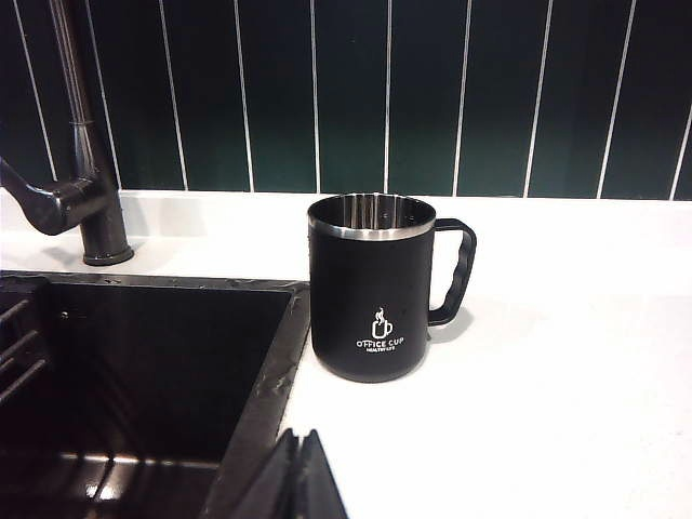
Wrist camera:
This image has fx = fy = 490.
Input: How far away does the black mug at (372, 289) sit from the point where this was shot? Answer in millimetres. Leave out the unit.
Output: 299
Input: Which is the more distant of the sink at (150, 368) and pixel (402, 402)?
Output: sink at (150, 368)
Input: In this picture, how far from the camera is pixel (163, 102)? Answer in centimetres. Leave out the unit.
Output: 54
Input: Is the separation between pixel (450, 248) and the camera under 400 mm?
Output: no
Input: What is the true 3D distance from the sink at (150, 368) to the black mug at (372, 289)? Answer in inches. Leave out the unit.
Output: 12
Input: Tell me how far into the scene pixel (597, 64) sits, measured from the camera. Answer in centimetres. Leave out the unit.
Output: 49
